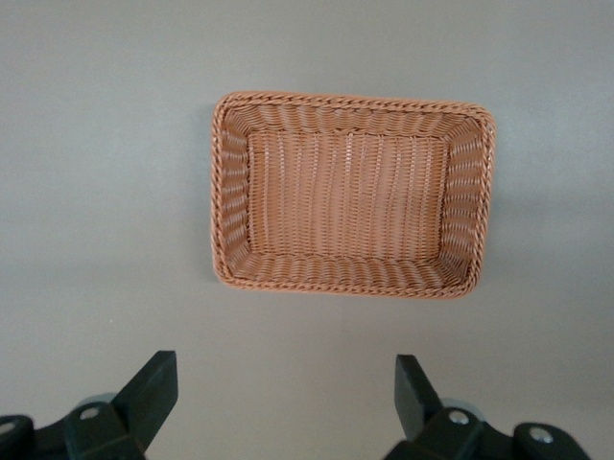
**Question:** Next, the distance between pixel <209, 43> and pixel <485, 142>.
[1] 37.7 cm
[2] 97.3 cm
[3] 60.6 cm
**Answer:** [1] 37.7 cm

**Question:** So how far away from us is pixel <578, 131> in this picture?
[1] 24.1 cm
[2] 50.9 cm
**Answer:** [2] 50.9 cm

**Question:** i need the depth for pixel <303, 238>
[1] 138.1 cm
[2] 85.6 cm
[3] 53.0 cm
[4] 32.8 cm
**Answer:** [3] 53.0 cm

**Question:** So is pixel <205, 194> further from the camera than 34 cm, would you say?
[1] No
[2] Yes
**Answer:** [2] Yes

**Question:** I'm wondering how far pixel <303, 238> is from pixel <205, 194>.
[1] 15.1 cm
[2] 22.9 cm
**Answer:** [1] 15.1 cm

**Question:** What is the Euclidean distance between pixel <162, 369> and pixel <578, 131>?
[1] 59.7 cm
[2] 32.8 cm
**Answer:** [1] 59.7 cm

